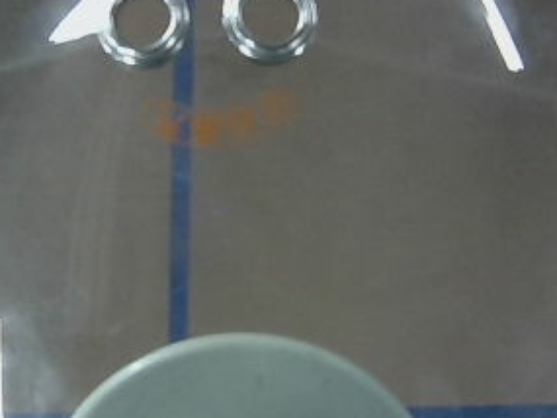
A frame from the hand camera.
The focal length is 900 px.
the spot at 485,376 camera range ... 45.0 centimetres
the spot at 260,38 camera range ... 26.6 centimetres
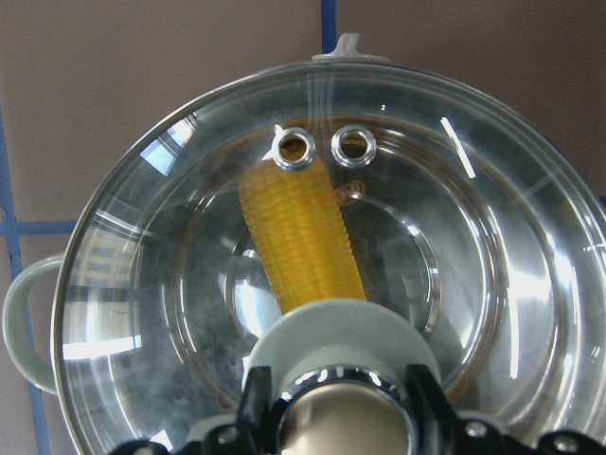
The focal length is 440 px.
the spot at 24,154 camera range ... 31.4 centimetres
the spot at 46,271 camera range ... 20.5 centimetres
